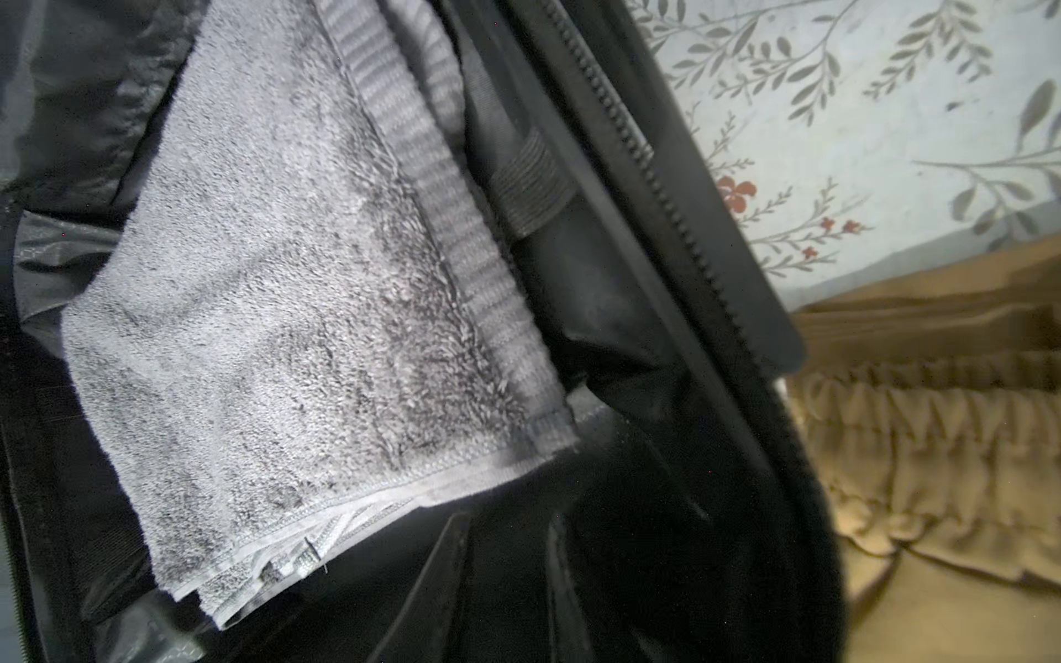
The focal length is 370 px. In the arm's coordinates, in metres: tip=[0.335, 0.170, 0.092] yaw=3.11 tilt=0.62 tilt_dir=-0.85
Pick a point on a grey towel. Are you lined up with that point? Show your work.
Grey towel: pixel (315, 376)
Spot straight below the gripper: (533, 503)
Gap right in the picture ~ -0.095 m
Gap up in the picture ~ 0.029 m
Picture right, in the arm's axes = (cos(yaw), sin(yaw)) = (cos(3.11), sin(3.11)) = (-1.000, 0.032)
Picture up, in the arm's axes = (-sin(yaw), cos(yaw)) = (-0.032, -1.000)
Move = gap right * picture right + gap up * picture up = -0.095 * (-1.000, 0.032) + 0.029 * (-0.032, -1.000) = (0.094, -0.032) m
New position = tip + move = (0.335, 0.170) + (0.094, -0.032) = (0.429, 0.138) m
Distance to move = sqrt(0.094**2 + (-0.032)**2) = 0.099 m
Lined up (within 0.02 m)? 0.099 >= 0.02, so no
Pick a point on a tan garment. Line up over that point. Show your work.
Tan garment: pixel (926, 396)
Spot straight below the gripper: (533, 503)
Gap right in the picture ~ 0.094 m
Gap up in the picture ~ 0.033 m
Picture right, in the arm's axes = (cos(yaw), sin(yaw)) = (cos(3.11), sin(3.11)) = (-1.000, 0.032)
Picture up, in the arm's axes = (-sin(yaw), cos(yaw)) = (-0.032, -1.000)
Move = gap right * picture right + gap up * picture up = 0.094 * (-1.000, 0.032) + 0.033 * (-0.032, -1.000) = (-0.095, -0.030) m
New position = tip + move = (0.335, 0.170) + (-0.095, -0.030) = (0.240, 0.140) m
Distance to move = sqrt((-0.095)**2 + (-0.030)**2) = 0.100 m
Lined up before moving (within 0.02 m)? 0.100 >= 0.02, so no
